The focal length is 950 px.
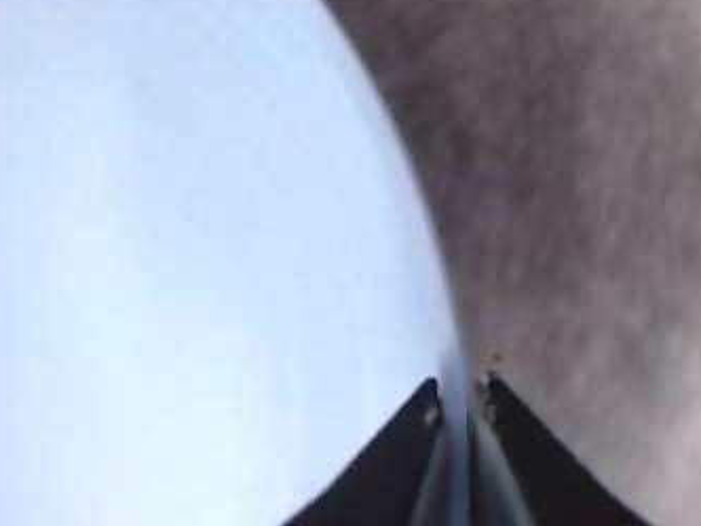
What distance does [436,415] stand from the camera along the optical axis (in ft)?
0.38

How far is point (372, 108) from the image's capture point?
0.18m

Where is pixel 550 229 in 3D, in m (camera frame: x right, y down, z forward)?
(0.036, -0.006, 0.169)

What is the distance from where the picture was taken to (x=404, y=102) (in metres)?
0.18

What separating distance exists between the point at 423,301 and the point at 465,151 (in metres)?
0.04

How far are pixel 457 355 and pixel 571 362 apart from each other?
3.8cm

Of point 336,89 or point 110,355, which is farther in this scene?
point 110,355

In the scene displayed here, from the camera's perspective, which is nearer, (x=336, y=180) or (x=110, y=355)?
(x=336, y=180)

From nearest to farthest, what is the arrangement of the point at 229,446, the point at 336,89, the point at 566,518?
the point at 566,518
the point at 336,89
the point at 229,446

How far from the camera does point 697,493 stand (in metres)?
0.16

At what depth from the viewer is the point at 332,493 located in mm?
97

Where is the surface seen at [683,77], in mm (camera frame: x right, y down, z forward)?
(56, -31, 154)

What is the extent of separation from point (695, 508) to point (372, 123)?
0.288 feet

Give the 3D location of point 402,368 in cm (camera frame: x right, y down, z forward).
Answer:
(0.8, 1.7, 15.2)

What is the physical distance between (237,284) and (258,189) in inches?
0.69

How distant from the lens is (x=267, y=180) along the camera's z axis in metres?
0.16

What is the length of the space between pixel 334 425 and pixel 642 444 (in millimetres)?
55

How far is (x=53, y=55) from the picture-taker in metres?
0.18

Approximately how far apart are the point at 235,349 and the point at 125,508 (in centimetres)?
4.0

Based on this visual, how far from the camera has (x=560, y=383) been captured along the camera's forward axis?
17.2cm

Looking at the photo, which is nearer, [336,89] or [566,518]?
[566,518]

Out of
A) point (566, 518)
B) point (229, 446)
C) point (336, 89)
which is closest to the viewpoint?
point (566, 518)

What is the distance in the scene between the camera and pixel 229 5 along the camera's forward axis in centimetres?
15.8
